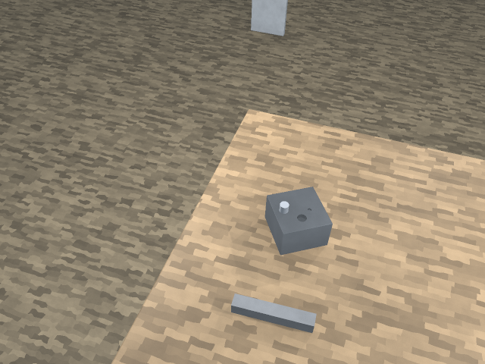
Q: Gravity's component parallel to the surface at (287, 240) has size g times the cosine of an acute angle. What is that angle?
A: about 0 deg
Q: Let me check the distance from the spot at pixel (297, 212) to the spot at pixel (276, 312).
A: about 162 millimeters
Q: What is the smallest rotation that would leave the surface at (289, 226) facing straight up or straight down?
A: about 0 deg
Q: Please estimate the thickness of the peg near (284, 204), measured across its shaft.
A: about 14 millimeters
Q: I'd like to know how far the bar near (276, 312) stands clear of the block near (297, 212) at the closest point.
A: about 97 millimeters
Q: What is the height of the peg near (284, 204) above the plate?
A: about 14 millimeters
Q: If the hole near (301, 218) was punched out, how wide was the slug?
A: about 15 millimeters
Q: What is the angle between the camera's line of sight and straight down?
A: about 45 deg
